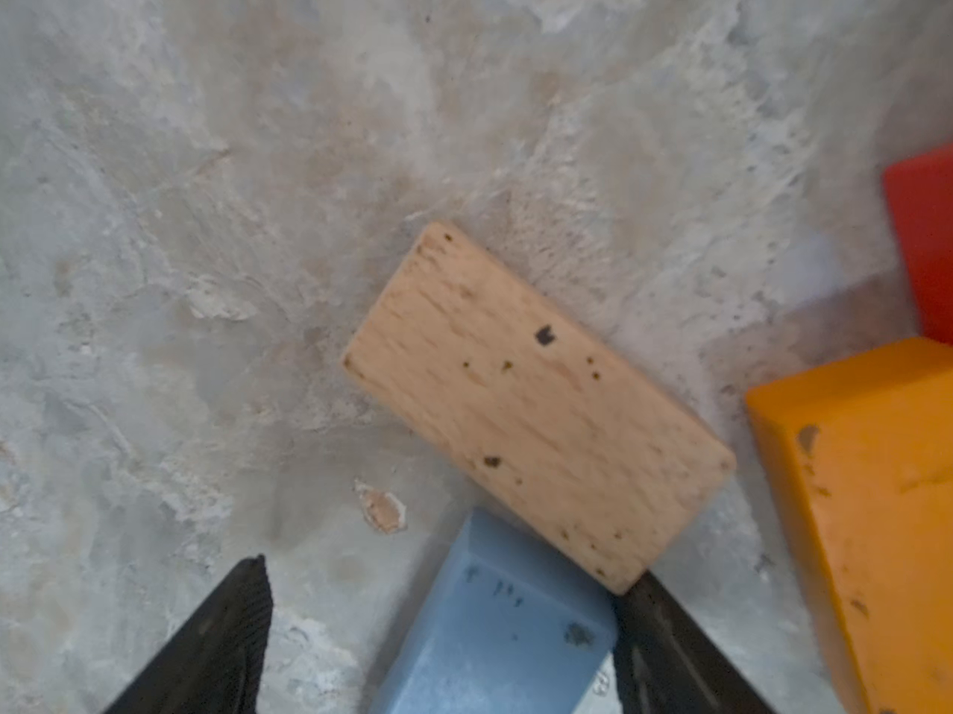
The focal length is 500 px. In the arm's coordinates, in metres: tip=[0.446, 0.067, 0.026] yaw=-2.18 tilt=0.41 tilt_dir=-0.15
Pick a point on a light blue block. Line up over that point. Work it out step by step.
Light blue block: at (497, 631)
Where the gripper would land: (430, 590)
Gap right in the picture: about 0.012 m
Gap up in the picture: about -0.004 m
Picture right, in the arm's axes = (cos(yaw), sin(yaw)) = (cos(-2.18), sin(-2.18)) = (-0.572, -0.820)
Picture up, in the arm's axes = (-sin(yaw), cos(yaw)) = (0.820, -0.572)
Move = gap right * picture right + gap up * picture up = 0.012 * (-0.572, -0.820) + (-0.004) * (0.820, -0.572) = (-0.010, -0.008) m
Target = tip + move = (0.446, 0.067) + (-0.010, -0.008) = (0.436, 0.059) m
Distance to move = sqrt((-0.010)^2 + (-0.008)^2) = 0.013 m
Lined up before moving (within 0.02 m)? 0.013 < 0.02, so yes
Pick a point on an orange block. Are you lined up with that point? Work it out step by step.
Orange block: at (907, 516)
Where the gripper would land: (430, 590)
Gap right in the picture: about 0.074 m
Gap up in the picture: about 0.021 m
Picture right, in the arm's axes = (cos(yaw), sin(yaw)) = (cos(-2.18), sin(-2.18)) = (-0.572, -0.820)
Picture up, in the arm's axes = (-sin(yaw), cos(yaw)) = (0.820, -0.572)
Move = gap right * picture right + gap up * picture up = 0.074 * (-0.572, -0.820) + 0.021 * (0.820, -0.572) = (-0.025, -0.073) m
Target = tip + move = (0.446, 0.067) + (-0.025, -0.073) = (0.421, -0.006) m
Distance to move = sqrt((-0.025)^2 + (-0.073)^2) = 0.077 m
Lined up (within 0.02 m)? 0.077 >= 0.02, so no
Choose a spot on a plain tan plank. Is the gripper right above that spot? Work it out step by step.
Plain tan plank: at (529, 399)
Where the gripper would land: (430, 590)
Gap right in the picture: about 0.017 m
Gap up in the picture: about 0.036 m
Picture right, in the arm's axes = (cos(yaw), sin(yaw)) = (cos(-2.18), sin(-2.18)) = (-0.572, -0.820)
Picture up, in the arm's axes = (-sin(yaw), cos(yaw)) = (0.820, -0.572)
Move = gap right * picture right + gap up * picture up = 0.017 * (-0.572, -0.820) + 0.036 * (0.820, -0.572) = (0.020, -0.035) m
Target = tip + move = (0.446, 0.067) + (0.020, -0.035) = (0.466, 0.032) m
Distance to move = sqrt(0.020^2 + (-0.035)^2) = 0.040 m
Lined up (within 0.02 m)? 0.040 >= 0.02, so no
